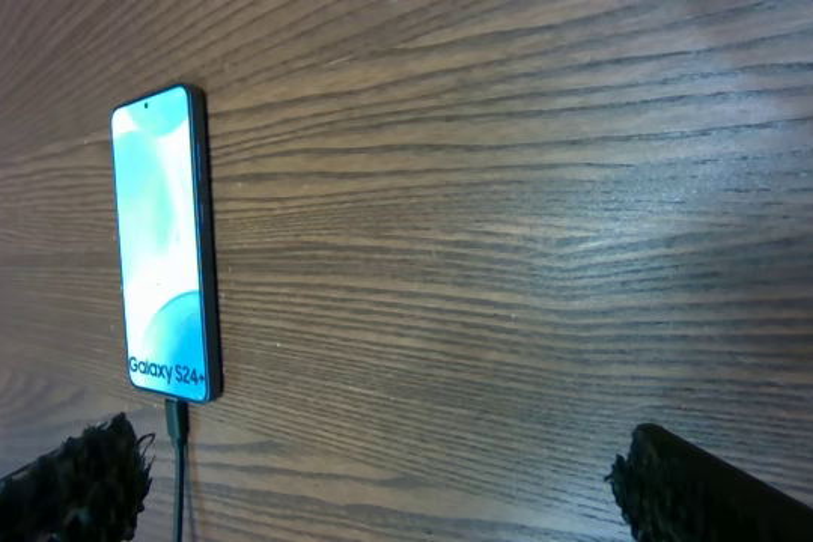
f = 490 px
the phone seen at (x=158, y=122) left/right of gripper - Left.
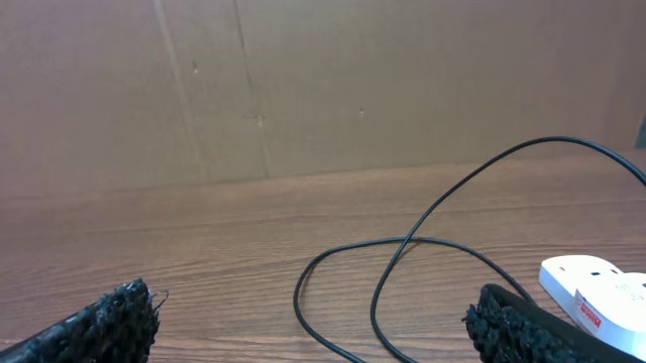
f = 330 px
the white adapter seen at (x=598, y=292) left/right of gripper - Right.
